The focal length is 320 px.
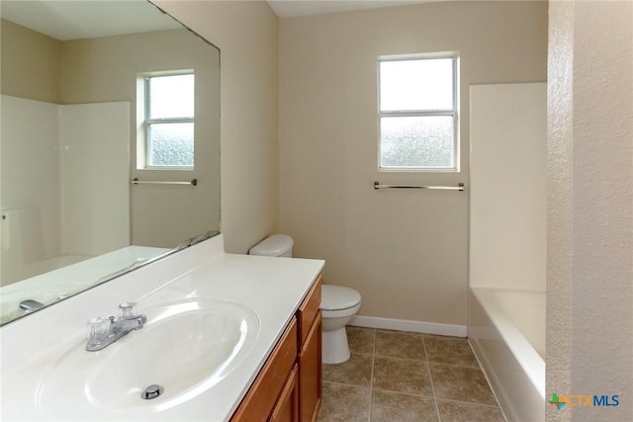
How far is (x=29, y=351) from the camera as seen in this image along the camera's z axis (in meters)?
0.78

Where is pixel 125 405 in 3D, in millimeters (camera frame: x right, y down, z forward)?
(-438, 446, 736)

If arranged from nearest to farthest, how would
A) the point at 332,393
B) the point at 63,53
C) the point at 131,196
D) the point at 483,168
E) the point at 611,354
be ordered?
the point at 611,354
the point at 63,53
the point at 131,196
the point at 332,393
the point at 483,168

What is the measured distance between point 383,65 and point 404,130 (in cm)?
55

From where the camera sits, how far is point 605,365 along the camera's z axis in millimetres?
620

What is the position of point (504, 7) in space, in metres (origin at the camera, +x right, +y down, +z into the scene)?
(1.34, -1.45, 2.29)

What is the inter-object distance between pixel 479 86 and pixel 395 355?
2015mm

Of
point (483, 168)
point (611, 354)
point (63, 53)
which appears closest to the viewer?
point (611, 354)

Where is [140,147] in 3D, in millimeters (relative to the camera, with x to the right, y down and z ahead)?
(-671, -242, 1229)

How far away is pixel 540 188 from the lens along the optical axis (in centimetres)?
233

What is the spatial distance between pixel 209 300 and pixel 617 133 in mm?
1191

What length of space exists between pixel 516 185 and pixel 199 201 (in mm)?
2190

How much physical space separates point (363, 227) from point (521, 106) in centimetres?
144

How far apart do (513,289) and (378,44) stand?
2112 millimetres

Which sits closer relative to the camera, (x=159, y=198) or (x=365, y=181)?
(x=159, y=198)

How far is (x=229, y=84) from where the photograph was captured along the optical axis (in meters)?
1.84

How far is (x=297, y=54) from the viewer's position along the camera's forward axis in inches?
103

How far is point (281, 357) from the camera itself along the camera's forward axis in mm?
998

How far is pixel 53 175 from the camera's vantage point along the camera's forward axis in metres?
0.91

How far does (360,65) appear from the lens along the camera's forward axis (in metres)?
2.51

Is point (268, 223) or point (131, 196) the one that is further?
point (268, 223)

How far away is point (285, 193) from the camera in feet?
8.94
